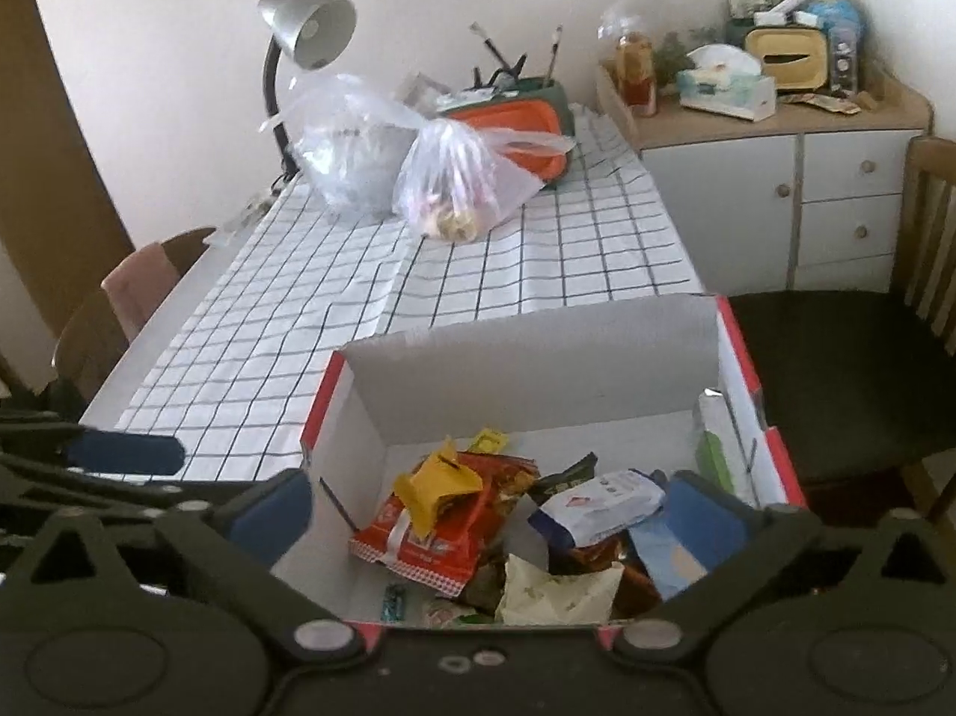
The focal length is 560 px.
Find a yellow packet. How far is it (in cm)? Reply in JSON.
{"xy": [426, 492], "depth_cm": 32.7}
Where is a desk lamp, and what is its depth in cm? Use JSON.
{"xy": [313, 27], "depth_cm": 74.7}
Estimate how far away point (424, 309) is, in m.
0.609
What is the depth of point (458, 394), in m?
0.417
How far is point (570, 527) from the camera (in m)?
0.278
